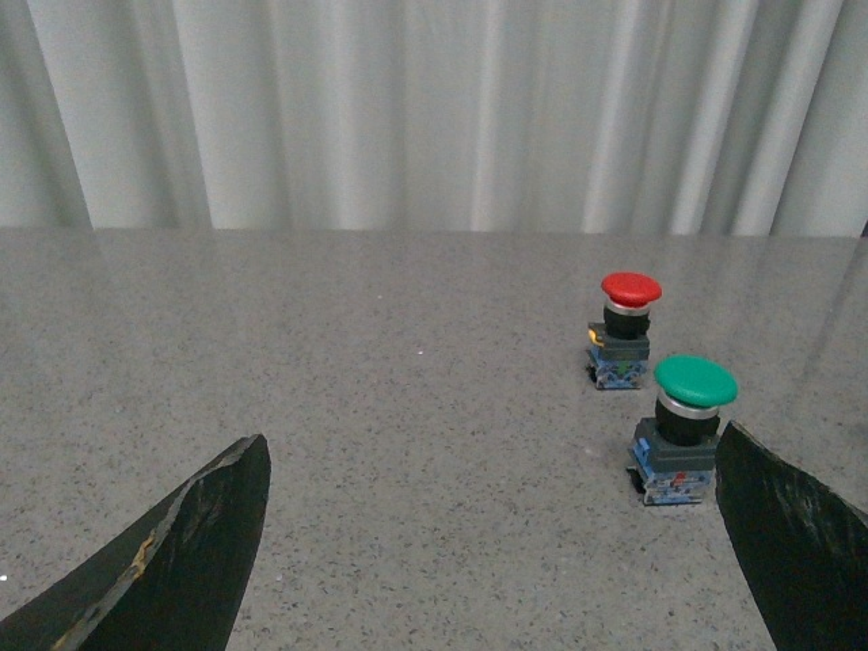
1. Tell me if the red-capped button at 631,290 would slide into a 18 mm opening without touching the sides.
No.
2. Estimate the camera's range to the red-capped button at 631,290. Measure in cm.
Around 35.1 cm.
